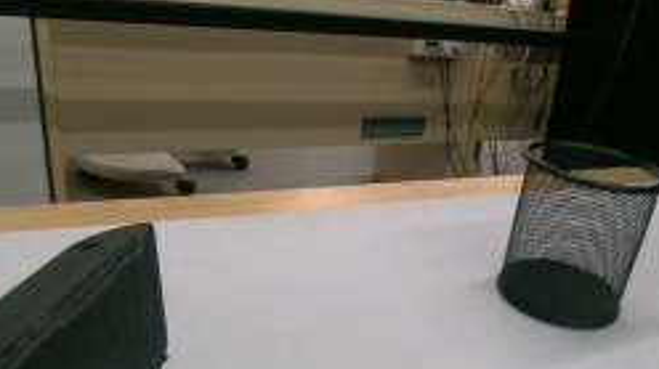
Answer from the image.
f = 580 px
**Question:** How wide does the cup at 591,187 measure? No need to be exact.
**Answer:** 8 cm.

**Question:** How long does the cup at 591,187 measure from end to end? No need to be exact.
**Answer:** 13 cm.

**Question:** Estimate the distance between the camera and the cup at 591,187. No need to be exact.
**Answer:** 33 cm.

